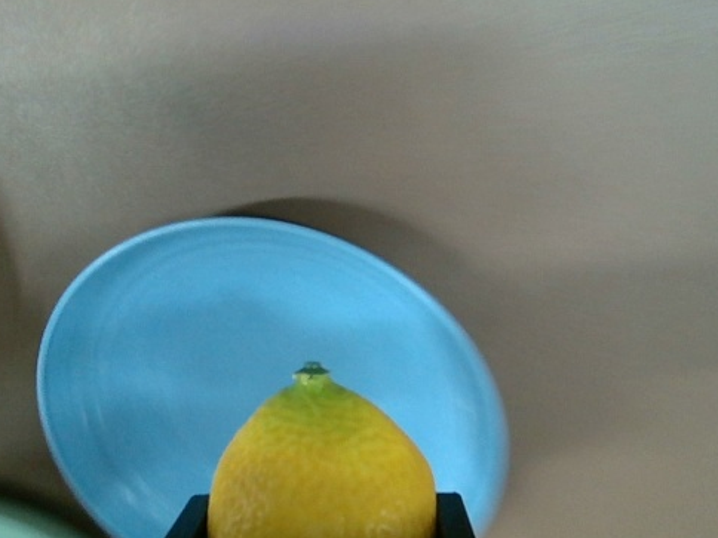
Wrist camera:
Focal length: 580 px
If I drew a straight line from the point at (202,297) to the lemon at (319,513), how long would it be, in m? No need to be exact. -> about 0.15 metres
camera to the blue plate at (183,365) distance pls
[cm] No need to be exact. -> about 26 centimetres
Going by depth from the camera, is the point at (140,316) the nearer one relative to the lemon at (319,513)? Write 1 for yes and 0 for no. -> 0
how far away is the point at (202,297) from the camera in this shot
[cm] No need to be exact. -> about 25 centimetres
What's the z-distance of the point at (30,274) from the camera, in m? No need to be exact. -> about 0.26 metres
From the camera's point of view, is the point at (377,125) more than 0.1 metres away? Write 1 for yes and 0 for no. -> 1
